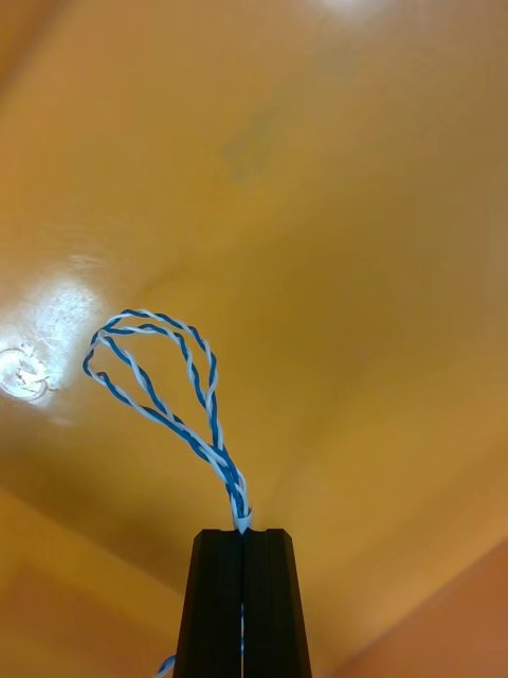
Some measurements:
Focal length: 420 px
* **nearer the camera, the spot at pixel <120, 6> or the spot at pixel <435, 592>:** The spot at pixel <120, 6>
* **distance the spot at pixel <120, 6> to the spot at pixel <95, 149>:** 40 millimeters
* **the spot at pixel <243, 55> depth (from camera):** 125 millimeters
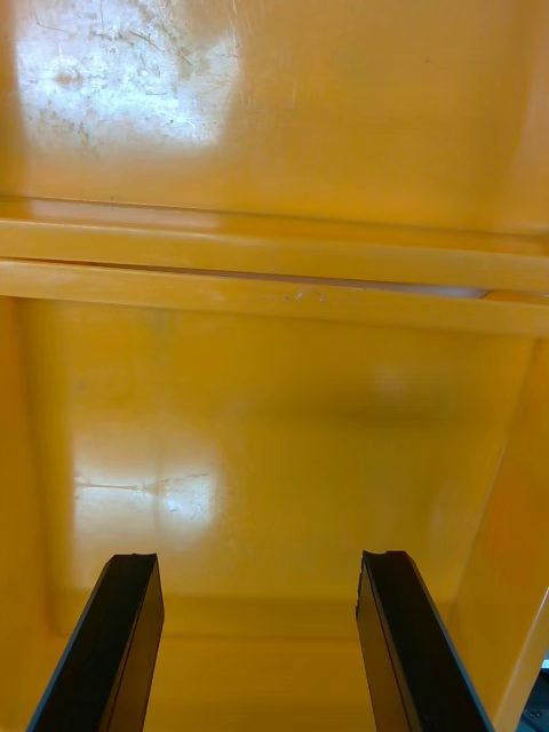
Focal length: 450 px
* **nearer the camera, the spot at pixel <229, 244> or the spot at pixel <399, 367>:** The spot at pixel <229, 244>
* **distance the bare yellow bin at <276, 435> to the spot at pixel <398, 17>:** 227 millimeters
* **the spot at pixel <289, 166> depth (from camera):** 228 millimeters
